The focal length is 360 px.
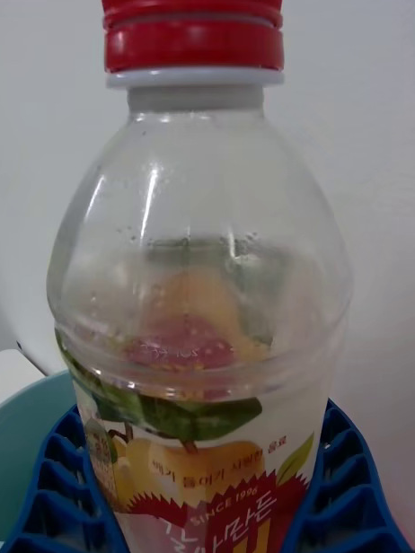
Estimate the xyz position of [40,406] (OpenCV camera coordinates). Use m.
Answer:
(-0.150, 0.117, 0.313)

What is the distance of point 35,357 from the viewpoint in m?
0.72

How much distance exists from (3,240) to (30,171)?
207 millimetres

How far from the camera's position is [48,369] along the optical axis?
68.0 centimetres

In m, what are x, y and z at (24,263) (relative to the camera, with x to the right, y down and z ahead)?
(-0.278, -0.020, 0.529)

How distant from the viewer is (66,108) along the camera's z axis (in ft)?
1.01

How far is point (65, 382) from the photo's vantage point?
32.7 centimetres

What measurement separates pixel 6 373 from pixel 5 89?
573 mm

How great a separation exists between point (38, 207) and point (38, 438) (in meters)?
0.26

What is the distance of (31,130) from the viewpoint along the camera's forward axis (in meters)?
0.36

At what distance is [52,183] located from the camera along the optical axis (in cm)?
37.9

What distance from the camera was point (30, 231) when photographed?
465 millimetres

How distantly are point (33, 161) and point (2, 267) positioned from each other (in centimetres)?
30.5

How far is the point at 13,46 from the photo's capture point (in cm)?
32.2

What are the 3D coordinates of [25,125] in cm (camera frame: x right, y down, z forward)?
(-19.2, -16.0, 36.7)

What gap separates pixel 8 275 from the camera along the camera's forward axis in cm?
60.7

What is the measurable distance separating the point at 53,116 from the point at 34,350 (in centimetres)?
52.1
